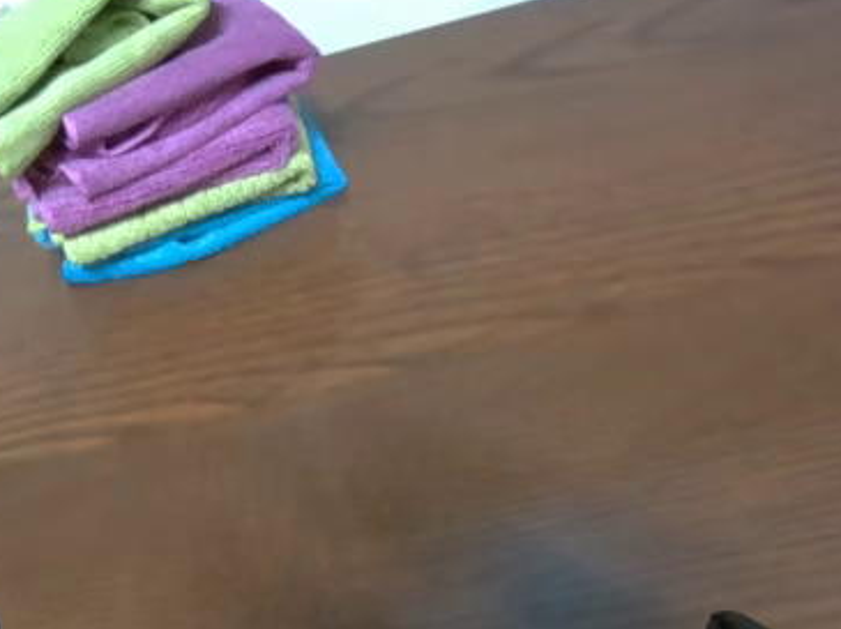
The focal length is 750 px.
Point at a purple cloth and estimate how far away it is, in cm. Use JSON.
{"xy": [192, 127], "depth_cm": 39.3}
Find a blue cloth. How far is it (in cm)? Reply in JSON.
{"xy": [220, 231], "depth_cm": 42.7}
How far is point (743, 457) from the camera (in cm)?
27.5
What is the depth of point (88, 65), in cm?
35.9
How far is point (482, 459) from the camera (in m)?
0.298
